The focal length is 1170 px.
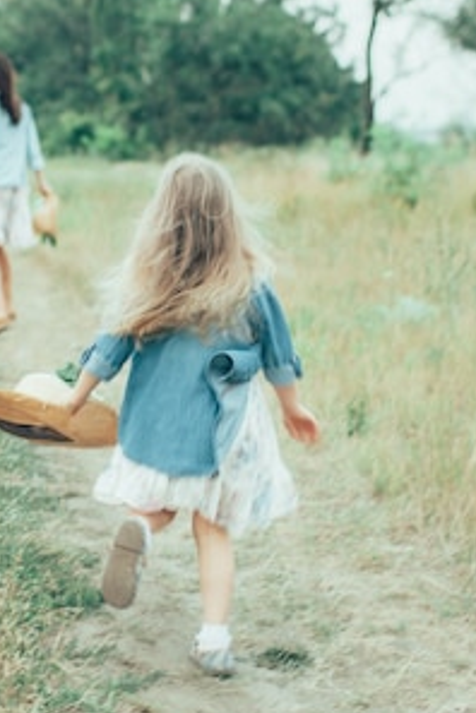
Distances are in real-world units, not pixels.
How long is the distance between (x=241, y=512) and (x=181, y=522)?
1.51 meters

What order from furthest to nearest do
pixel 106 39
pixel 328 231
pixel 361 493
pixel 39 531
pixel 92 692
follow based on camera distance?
pixel 106 39 > pixel 328 231 > pixel 361 493 > pixel 39 531 > pixel 92 692

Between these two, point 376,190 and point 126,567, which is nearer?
point 126,567

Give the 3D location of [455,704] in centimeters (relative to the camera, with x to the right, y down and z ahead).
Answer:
(67, 108, 368)

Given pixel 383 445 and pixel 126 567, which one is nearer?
pixel 126 567

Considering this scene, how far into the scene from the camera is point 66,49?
49.2 meters

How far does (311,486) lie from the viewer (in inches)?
225

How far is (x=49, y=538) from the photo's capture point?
466 cm

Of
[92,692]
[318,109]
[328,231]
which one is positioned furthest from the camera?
[318,109]

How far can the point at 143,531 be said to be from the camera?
379cm

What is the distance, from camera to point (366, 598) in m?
4.48

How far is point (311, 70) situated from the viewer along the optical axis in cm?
3515

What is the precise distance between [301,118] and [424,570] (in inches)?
1269

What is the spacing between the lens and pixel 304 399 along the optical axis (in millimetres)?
6786

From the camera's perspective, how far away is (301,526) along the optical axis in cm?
524

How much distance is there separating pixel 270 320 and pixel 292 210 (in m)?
9.04

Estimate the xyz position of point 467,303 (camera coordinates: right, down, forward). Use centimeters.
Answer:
(160, -37, 832)

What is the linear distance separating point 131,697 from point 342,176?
11.5m

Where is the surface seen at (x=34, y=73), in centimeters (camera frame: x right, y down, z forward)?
(-867, -1213, 4919)

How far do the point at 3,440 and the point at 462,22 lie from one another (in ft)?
96.2

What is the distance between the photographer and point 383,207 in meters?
12.2

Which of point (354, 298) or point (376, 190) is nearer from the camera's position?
point (354, 298)

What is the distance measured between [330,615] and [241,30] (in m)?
30.3
